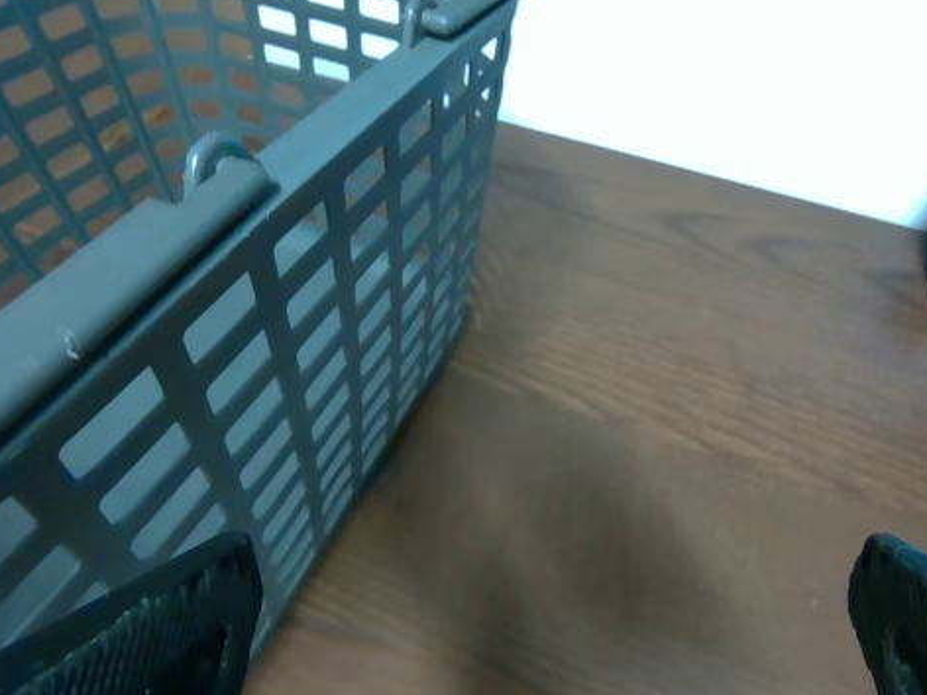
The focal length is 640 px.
1. Is the basket at column 177, row 381 to the gripper's left or to its right?
Left, I think.
2. How far into the scene is the basket at column 177, row 381, counting from the camera? Measure in cm.
About 15.2 cm from the camera.
